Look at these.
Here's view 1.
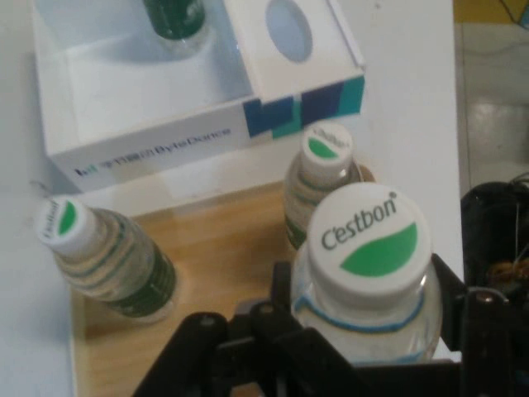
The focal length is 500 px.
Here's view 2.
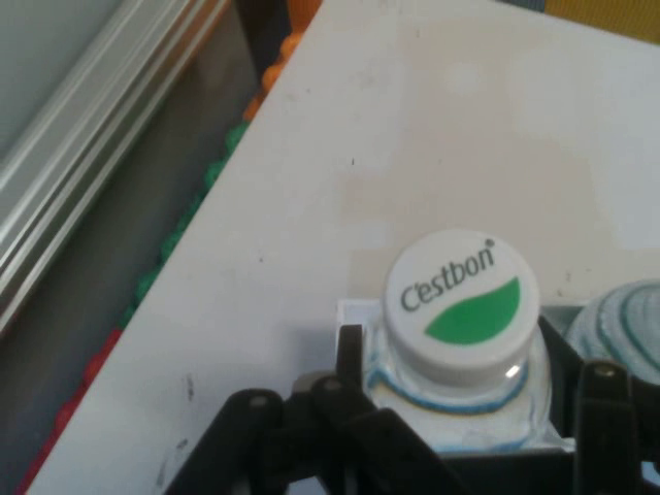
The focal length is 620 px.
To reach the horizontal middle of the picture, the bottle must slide left.
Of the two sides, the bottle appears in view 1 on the left.
